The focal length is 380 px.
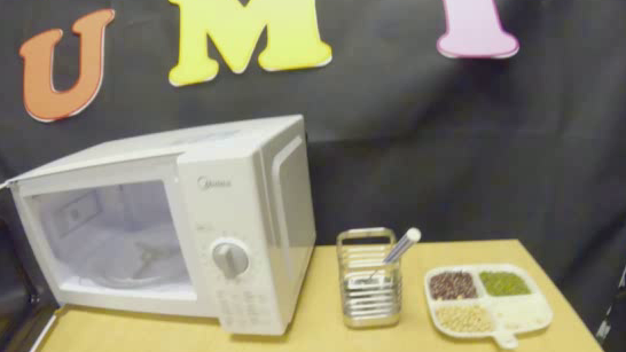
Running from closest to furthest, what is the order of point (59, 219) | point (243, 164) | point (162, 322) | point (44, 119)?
1. point (243, 164)
2. point (162, 322)
3. point (59, 219)
4. point (44, 119)

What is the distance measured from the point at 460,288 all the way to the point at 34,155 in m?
0.988

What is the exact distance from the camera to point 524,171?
66.4cm

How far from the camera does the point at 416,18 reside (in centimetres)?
65.0

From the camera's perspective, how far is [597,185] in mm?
627

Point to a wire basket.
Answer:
(370, 278)

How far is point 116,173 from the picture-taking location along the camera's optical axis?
14.87 inches

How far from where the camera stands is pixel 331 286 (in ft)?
1.688

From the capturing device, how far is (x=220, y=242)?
36.0 cm

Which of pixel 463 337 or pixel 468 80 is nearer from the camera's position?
pixel 463 337

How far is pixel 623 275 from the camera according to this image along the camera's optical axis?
65.4cm

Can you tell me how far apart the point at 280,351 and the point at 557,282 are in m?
0.704

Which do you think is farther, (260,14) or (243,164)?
(260,14)

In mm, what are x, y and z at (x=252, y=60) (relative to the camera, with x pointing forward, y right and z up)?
(725, -124, 276)

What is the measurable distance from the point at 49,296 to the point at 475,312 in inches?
25.03

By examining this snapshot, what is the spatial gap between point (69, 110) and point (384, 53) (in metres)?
0.737

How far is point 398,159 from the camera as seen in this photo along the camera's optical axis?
2.340 ft

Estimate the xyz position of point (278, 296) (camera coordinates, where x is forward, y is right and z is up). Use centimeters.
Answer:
(38.3, -4.0, -14.9)
